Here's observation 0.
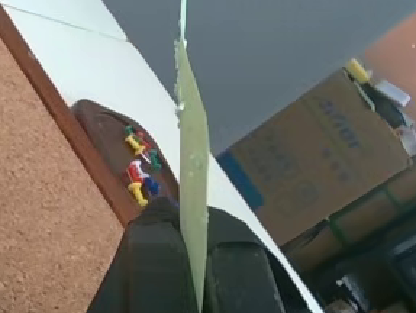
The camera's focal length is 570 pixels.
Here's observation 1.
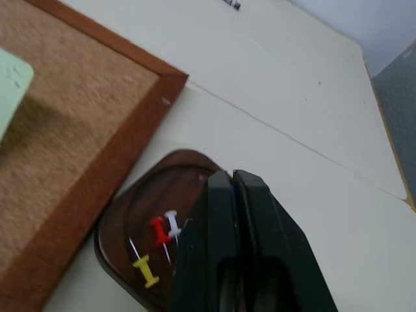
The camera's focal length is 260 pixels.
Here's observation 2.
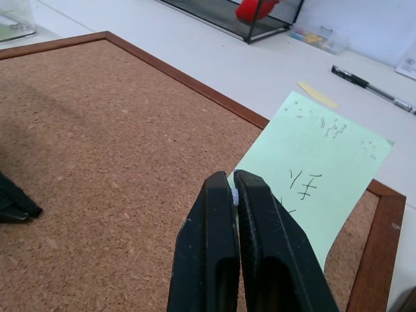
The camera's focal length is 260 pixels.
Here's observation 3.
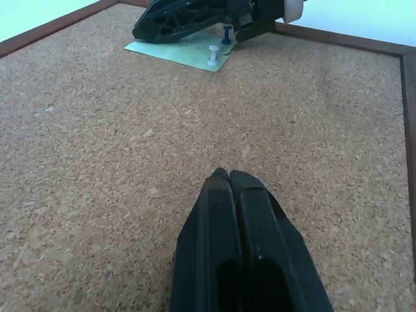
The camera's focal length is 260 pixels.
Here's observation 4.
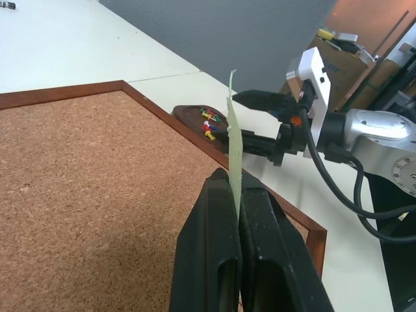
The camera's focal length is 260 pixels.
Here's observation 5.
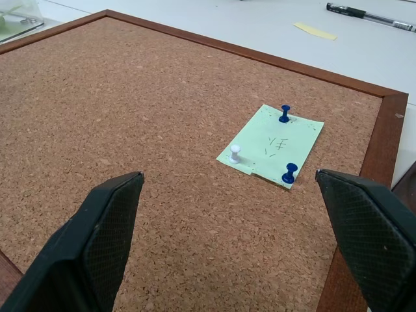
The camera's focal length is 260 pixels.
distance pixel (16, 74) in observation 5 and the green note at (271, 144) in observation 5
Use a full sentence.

A straight line from pixel (16, 74) in observation 5 to the green note at (271, 144) in observation 5 would be 24.8 cm long.

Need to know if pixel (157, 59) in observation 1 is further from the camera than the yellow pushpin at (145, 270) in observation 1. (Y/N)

Y

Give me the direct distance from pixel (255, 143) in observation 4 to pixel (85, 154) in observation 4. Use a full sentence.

Going straight from pixel (255, 143) in observation 4 to pixel (85, 154) in observation 4 covers 17.1 cm.

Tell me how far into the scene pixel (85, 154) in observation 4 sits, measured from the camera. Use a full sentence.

The distance from the camera to pixel (85, 154) in observation 4 is 19.8 cm.

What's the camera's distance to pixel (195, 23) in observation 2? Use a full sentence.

In camera coordinates, pixel (195, 23) in observation 2 has a depth of 42.9 cm.

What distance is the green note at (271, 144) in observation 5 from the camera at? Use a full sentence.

Seen from the camera, the green note at (271, 144) in observation 5 lies at a depth of 18.1 cm.

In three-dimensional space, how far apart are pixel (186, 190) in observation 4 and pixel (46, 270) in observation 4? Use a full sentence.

The direct distance between pixel (186, 190) in observation 4 and pixel (46, 270) in observation 4 works out to 11.5 cm.

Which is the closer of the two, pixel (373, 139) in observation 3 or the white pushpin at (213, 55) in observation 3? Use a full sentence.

When pixel (373, 139) in observation 3 and the white pushpin at (213, 55) in observation 3 are compared by distance to the camera, the closer is pixel (373, 139) in observation 3.

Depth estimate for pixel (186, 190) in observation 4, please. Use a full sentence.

The camera sees pixel (186, 190) in observation 4 at a depth of 21.8 cm.

